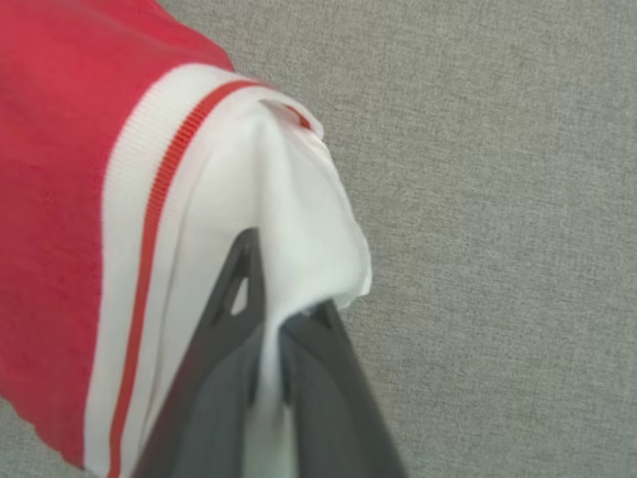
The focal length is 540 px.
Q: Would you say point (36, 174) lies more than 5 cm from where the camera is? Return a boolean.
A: True
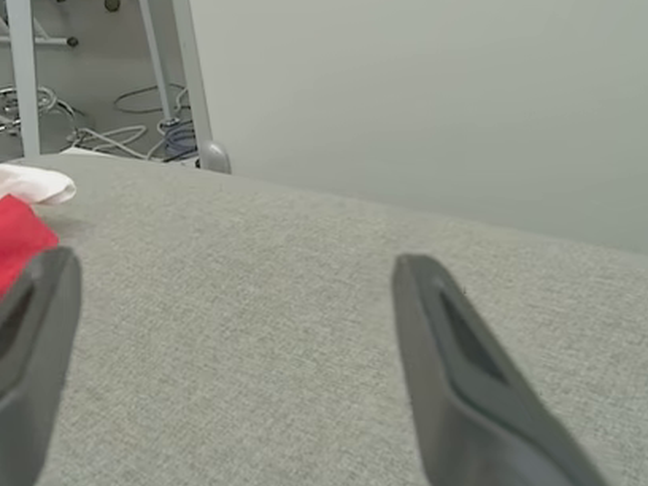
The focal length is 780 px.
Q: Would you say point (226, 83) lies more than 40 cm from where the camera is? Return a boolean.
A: True
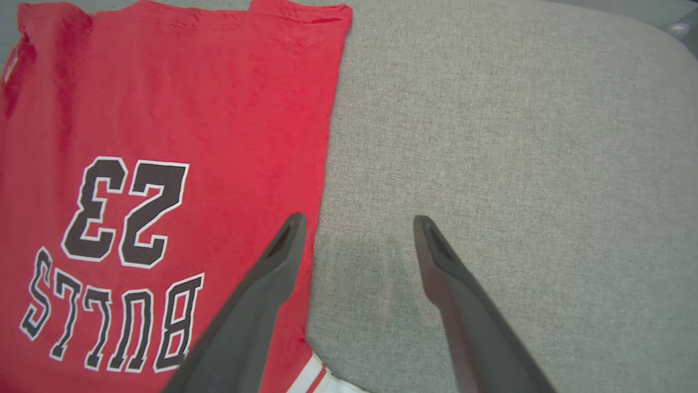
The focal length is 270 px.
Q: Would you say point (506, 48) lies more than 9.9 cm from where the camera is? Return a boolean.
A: True
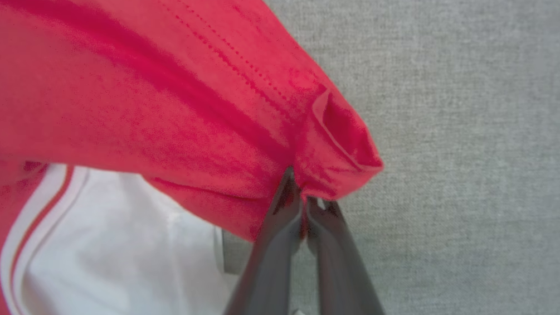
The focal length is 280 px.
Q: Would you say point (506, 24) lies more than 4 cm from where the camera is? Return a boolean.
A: True
